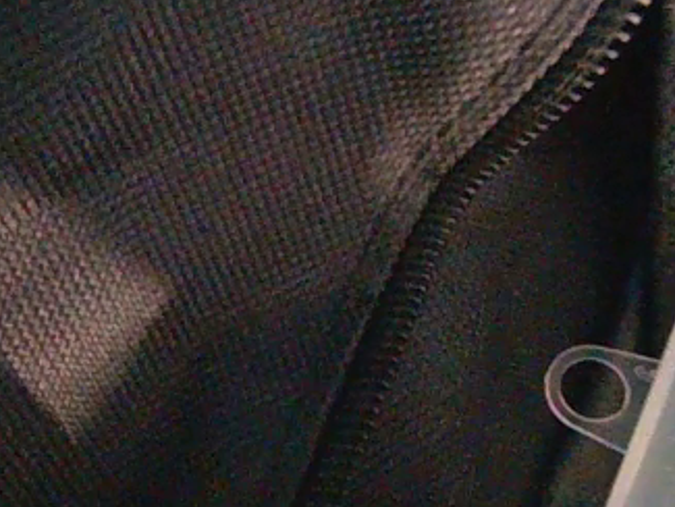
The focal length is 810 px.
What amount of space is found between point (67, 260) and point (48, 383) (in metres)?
0.012

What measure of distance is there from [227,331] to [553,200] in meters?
0.043

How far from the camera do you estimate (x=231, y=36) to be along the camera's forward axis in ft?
0.253

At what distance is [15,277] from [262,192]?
2.6 cm

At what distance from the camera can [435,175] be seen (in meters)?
0.091

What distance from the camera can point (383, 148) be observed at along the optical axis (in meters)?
0.087

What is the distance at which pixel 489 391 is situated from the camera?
0.104 m

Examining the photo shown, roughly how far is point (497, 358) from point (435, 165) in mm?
28

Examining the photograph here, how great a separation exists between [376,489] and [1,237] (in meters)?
0.054

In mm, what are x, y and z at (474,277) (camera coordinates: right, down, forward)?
(17, 3, 100)

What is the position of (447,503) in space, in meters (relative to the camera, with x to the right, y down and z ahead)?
(0.014, 0.032, 0.103)

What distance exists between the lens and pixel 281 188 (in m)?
0.083

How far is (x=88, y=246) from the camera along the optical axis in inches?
3.00

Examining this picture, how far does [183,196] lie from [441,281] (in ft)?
0.113

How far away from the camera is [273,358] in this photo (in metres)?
0.090

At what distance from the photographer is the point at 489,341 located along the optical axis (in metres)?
0.103

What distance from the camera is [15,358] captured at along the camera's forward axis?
7.3 centimetres

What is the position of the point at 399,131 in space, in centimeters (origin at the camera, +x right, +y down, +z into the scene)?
(0.6, -1.3, 8.8)
